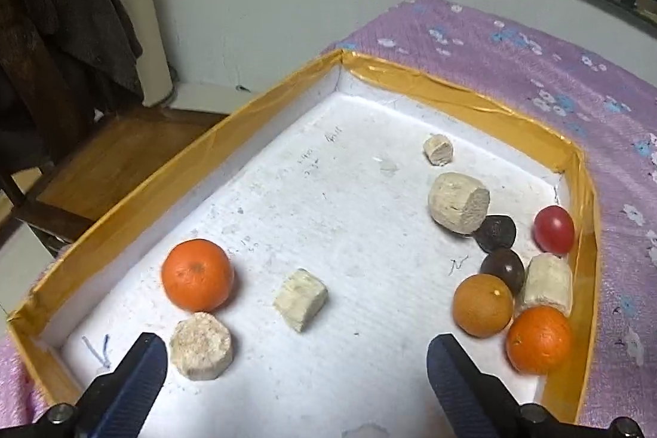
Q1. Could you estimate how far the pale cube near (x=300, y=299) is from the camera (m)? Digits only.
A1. 0.164

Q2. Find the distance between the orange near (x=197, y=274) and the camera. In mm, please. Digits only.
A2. 155

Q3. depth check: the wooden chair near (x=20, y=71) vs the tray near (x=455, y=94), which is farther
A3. wooden chair

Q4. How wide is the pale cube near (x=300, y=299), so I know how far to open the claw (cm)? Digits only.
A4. 2.1

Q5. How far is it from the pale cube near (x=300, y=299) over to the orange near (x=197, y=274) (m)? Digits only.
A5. 0.047

